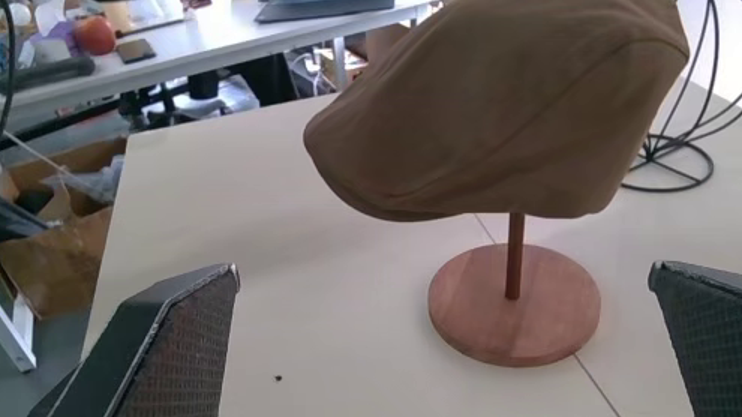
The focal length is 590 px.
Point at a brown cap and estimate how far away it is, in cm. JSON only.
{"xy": [517, 102], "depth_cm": 32.6}
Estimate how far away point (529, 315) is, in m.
0.493
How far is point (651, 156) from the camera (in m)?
0.692
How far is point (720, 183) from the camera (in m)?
0.641
